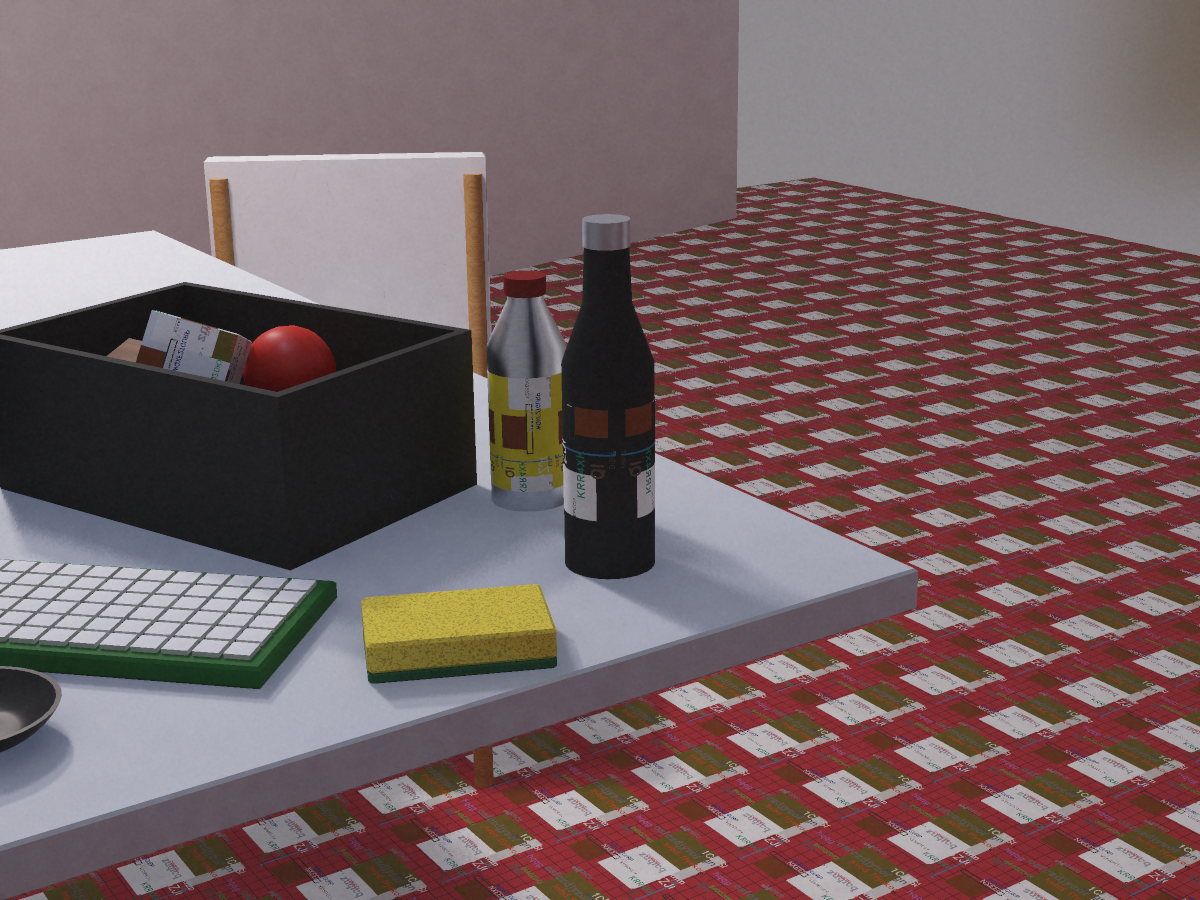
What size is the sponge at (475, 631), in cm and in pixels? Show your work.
Actual size ≈ 10.8 cm
Opposite edges: (364, 641), (553, 624)
Size in pixels = √((553 − 364)² + (641 − 624)²) = 190 px
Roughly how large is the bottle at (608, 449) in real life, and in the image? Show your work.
Actual size ≈ 23.5 cm
Opposite edges: (608, 214), (608, 578)
Size in pixels = 578 − 214 = 364 px
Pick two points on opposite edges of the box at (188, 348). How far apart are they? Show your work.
Actual size ≈ 7.3 cm
Opposite edges: (144, 336), (245, 364)
Size in pixels = √((245 − 144)² + (364 − 336)²) = 105 px
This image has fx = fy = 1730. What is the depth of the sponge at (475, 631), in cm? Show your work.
Distance from the camera = focal length × actual size / size in pixels = 1730 × 10.8 / 190 = 98.3 cm
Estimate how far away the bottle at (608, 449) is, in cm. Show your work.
Distance from the camera = focal length × actual size / size in pixels = 1730 × 23.5 / 364 = 111.7 cm
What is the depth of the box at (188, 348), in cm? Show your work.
Distance from the camera = focal length × actual size / size in pixels = 1730 × 7.3 / 105 = 120.3 cm
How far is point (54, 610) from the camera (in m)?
1.05
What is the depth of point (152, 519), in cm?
121.6
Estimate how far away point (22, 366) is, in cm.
125.3
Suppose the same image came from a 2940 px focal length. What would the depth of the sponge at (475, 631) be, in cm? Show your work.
Distance from the camera = focal length × actual size / size in pixels = 2940 × 10.8 / 190 = 167.1 cm
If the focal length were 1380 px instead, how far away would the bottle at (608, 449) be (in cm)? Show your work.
Distance from the camera = focal length × actual size / size in pixels = 1380 × 23.5 / 364 = 89.1 cm
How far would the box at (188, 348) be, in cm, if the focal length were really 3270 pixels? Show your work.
Distance from the camera = focal length × actual size / size in pixels = 3270 × 7.3 / 105 = 227.3 cm
